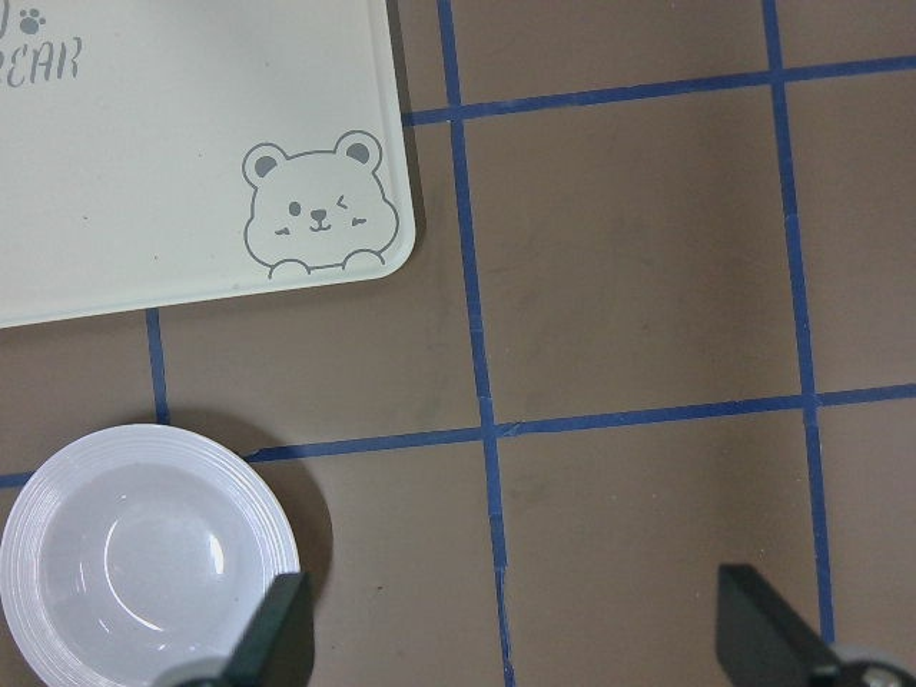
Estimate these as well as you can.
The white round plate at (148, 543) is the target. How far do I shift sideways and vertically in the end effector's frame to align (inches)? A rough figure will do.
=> 10 inches to the left, 5 inches down
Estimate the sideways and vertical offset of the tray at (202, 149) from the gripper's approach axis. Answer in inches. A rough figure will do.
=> 8 inches to the left, 6 inches up
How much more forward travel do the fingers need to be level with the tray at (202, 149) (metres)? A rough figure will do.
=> 0.36 metres
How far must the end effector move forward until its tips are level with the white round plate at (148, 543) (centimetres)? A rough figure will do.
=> 33 centimetres
